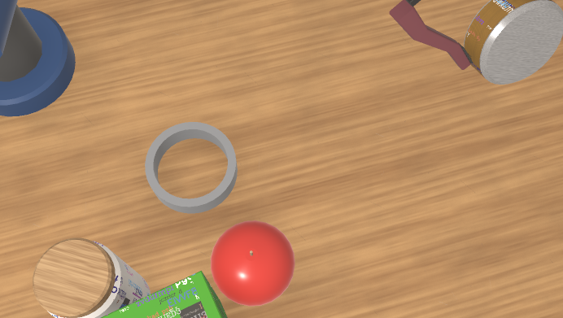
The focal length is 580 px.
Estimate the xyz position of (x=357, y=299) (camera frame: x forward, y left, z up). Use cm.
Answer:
(56.8, -7.4, -13.7)

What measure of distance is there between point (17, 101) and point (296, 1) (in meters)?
0.333

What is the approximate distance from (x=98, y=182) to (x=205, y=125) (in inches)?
5.00

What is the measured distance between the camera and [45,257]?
1.422 feet

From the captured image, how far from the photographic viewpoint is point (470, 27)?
52.2 cm

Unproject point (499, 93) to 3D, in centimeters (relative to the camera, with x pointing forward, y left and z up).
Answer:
(65.3, -24.3, 7.3)

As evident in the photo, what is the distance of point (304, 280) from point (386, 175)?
0.141 metres

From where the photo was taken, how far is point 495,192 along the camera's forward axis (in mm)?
610

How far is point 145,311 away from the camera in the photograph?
406mm

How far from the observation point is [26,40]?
23.14 inches

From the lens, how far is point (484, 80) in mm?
658

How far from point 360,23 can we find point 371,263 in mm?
283

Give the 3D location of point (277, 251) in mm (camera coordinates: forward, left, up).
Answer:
(517, 3, -82)

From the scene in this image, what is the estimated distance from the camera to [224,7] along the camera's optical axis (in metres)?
0.690

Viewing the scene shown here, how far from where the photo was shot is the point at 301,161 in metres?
0.620

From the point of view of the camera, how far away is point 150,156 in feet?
1.949

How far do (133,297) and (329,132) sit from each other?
0.269m
